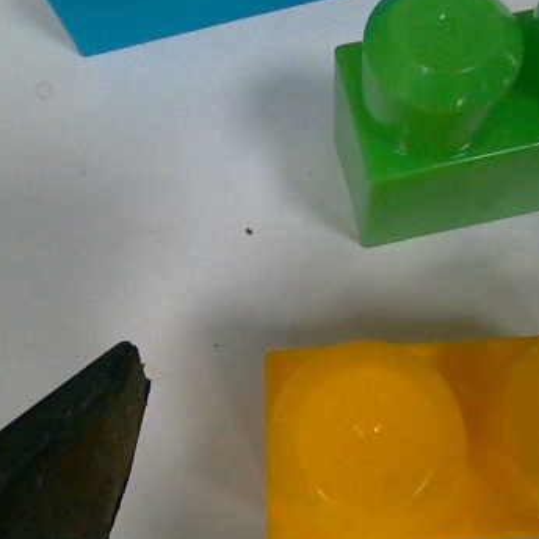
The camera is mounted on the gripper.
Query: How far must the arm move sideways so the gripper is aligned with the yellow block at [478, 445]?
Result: right 0.010 m
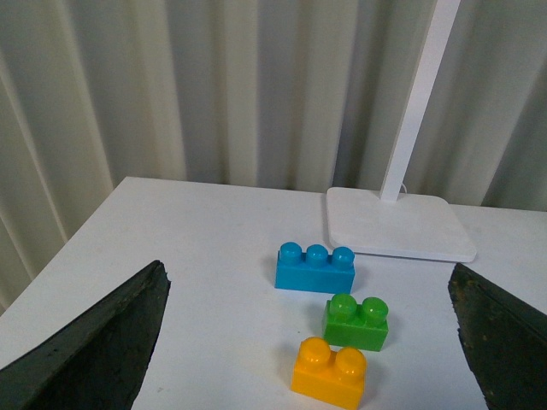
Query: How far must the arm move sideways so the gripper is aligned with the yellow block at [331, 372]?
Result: right 0.041 m
